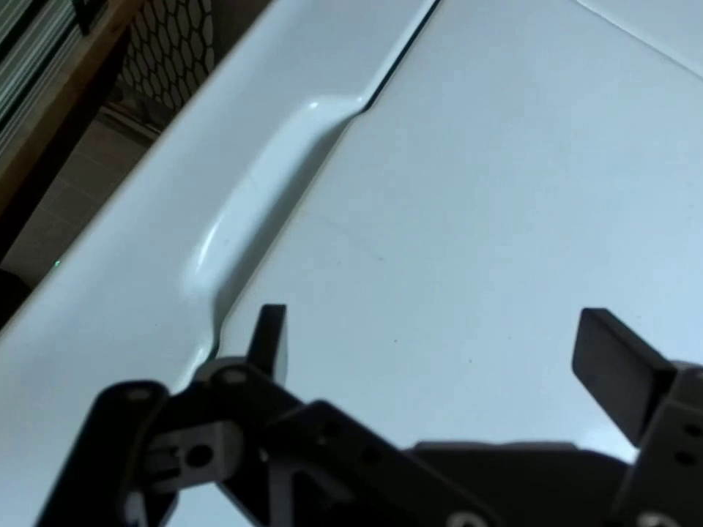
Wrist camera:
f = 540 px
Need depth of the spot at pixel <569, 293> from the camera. It's roughly 31.1 cm from the lens.
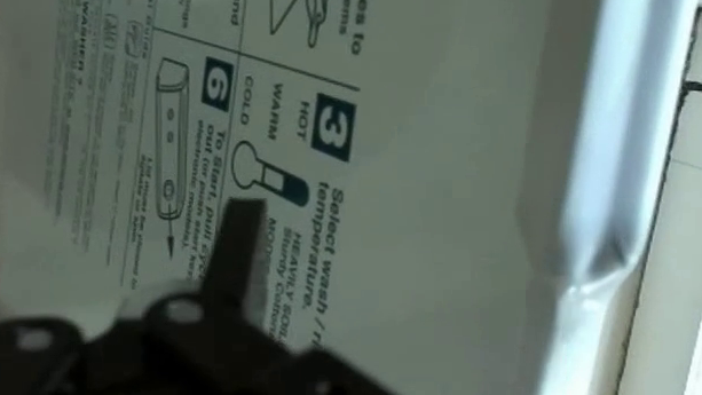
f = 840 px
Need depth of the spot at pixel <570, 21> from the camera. It's roughly 16.9 cm from the lens.
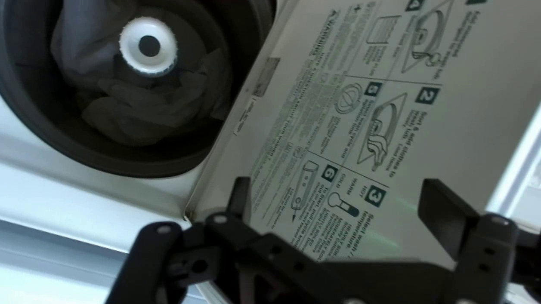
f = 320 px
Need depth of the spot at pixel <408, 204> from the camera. It's roughly 27.6 cm from the lens.
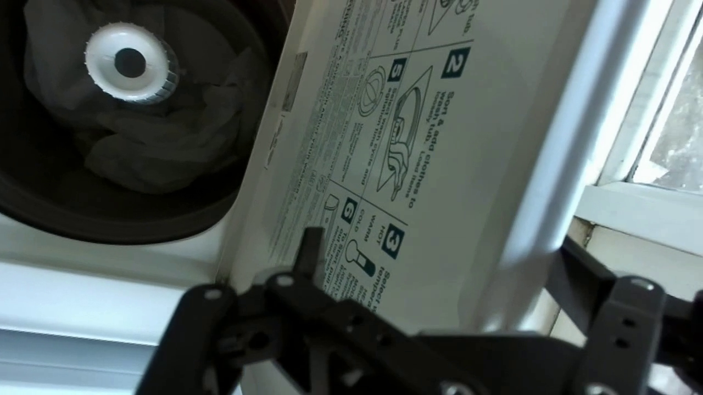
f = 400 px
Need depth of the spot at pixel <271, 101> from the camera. It's roughly 53.9 cm from the lens.
